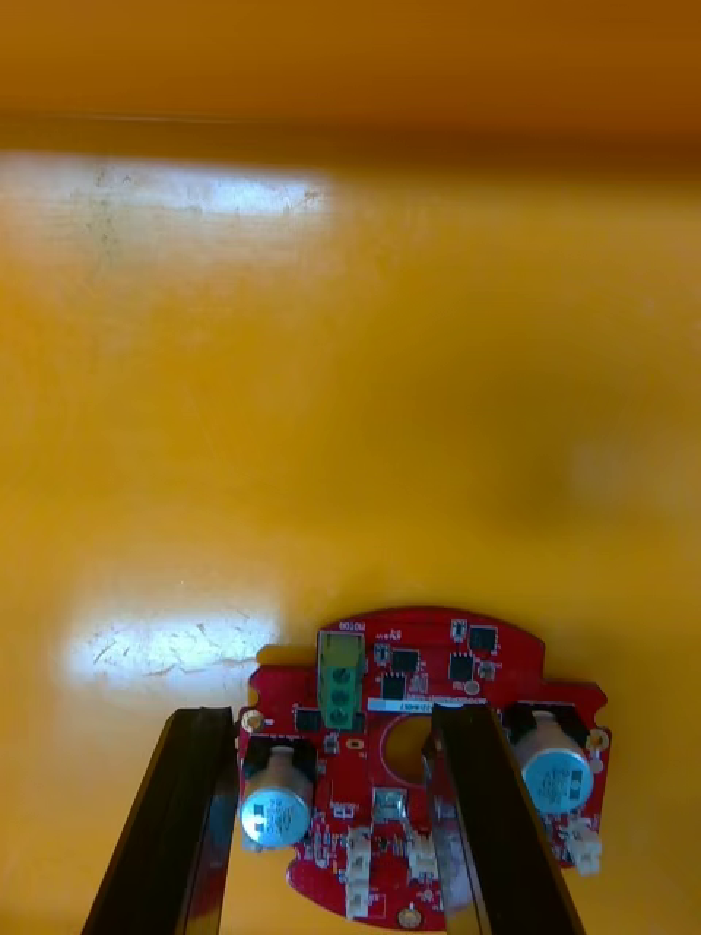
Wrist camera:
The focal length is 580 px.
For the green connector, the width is 0.4 in.
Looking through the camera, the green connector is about 5.3 in away.
